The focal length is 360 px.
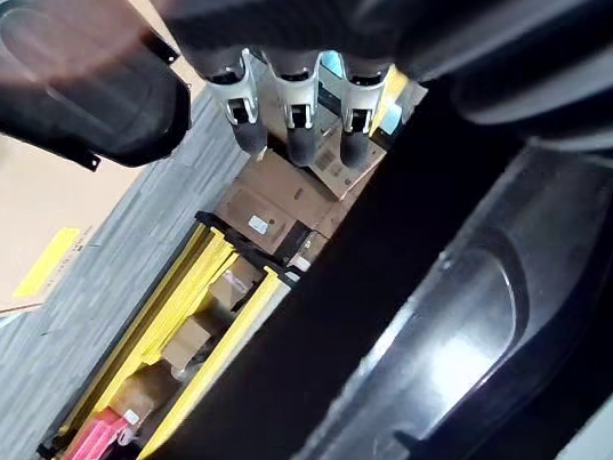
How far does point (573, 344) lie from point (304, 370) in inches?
6.75

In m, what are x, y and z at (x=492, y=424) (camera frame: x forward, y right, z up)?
(0.181, 0.097, -0.101)

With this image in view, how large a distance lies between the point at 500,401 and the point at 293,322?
0.144 metres

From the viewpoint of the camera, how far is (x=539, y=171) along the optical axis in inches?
3.50

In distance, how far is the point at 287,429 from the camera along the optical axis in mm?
80

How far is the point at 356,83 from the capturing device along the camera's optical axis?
15.3 cm

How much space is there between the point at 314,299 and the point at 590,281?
0.443 feet

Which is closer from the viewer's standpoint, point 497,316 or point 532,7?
point 532,7

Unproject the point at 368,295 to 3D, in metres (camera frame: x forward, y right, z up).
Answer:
(0.084, 0.015, -0.016)

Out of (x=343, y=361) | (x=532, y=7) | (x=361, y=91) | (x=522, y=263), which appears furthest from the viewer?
(x=361, y=91)

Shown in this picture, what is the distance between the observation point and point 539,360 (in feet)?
0.561

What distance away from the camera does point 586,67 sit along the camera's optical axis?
0.153 feet

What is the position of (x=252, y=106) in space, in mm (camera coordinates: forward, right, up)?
(155, -22, 52)

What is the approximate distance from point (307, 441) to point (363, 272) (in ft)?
0.132

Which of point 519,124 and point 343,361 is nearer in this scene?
point 519,124

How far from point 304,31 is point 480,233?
2.37 inches

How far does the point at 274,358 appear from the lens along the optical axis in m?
0.085

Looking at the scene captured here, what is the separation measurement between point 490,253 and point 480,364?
6.4cm

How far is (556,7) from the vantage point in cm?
4.1

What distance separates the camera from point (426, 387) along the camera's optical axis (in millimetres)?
116

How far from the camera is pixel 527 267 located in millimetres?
117

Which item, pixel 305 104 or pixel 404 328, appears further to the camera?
pixel 305 104

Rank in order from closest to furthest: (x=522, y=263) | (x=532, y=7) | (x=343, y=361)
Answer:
1. (x=532, y=7)
2. (x=343, y=361)
3. (x=522, y=263)
